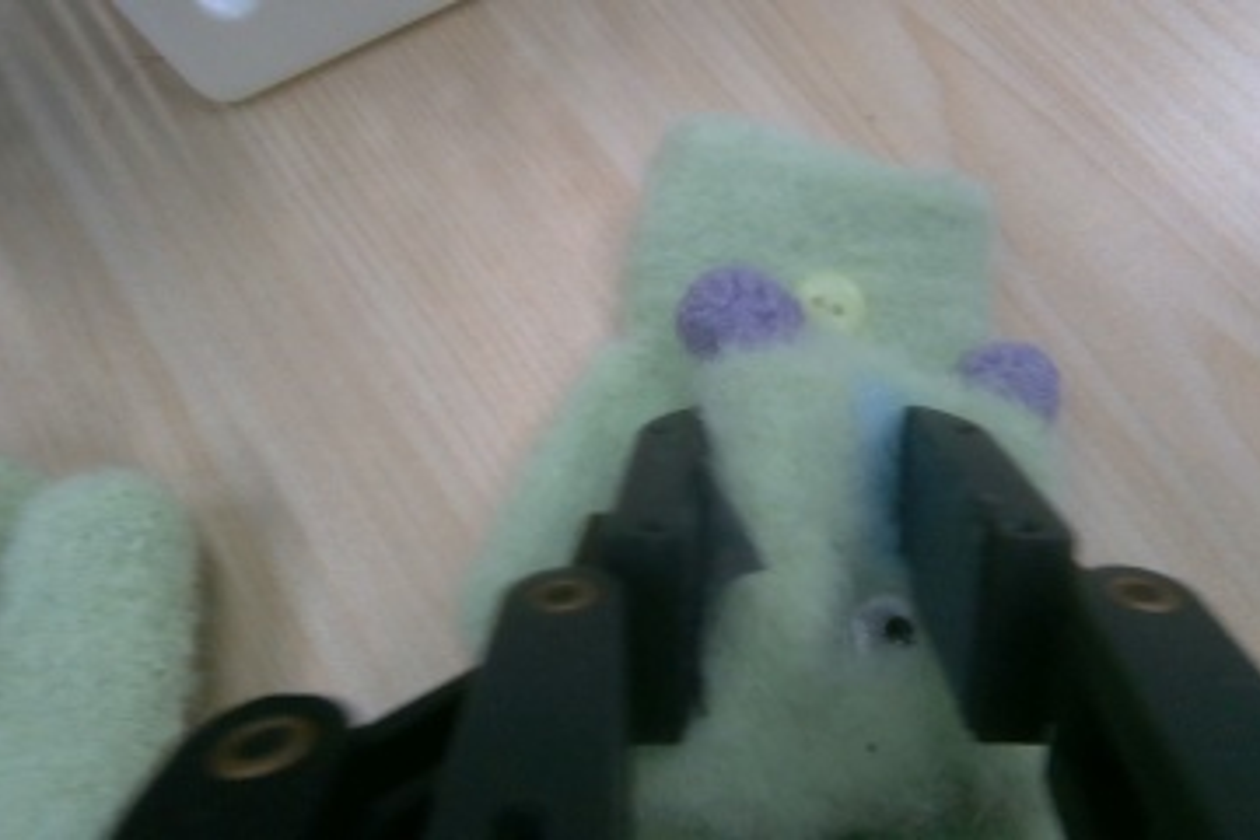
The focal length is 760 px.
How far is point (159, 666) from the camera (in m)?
0.09
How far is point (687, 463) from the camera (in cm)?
8.0
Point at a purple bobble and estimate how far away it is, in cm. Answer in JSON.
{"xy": [736, 309], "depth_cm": 8.6}
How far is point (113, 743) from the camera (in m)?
0.09
